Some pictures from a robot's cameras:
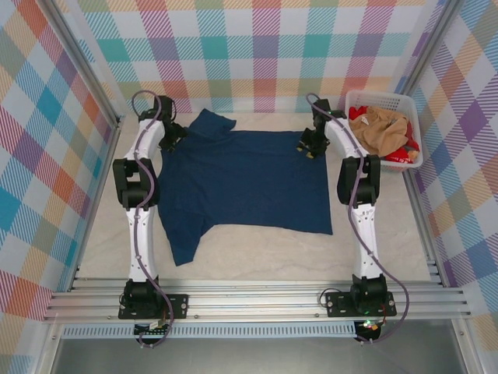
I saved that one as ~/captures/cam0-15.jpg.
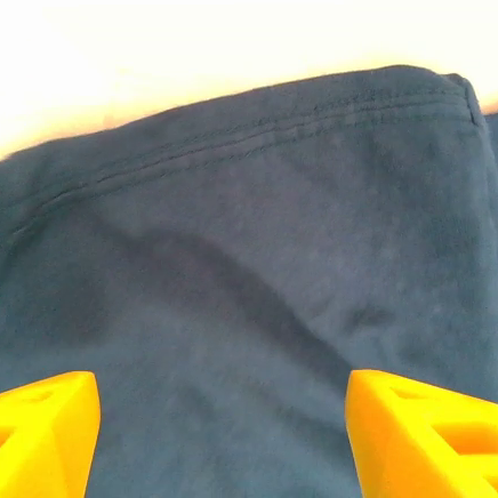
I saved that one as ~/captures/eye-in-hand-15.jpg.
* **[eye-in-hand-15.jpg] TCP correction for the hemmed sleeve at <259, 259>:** Right by 1.1 cm, up by 0.7 cm.
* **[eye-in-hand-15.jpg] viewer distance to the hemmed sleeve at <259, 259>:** 12.9 cm.
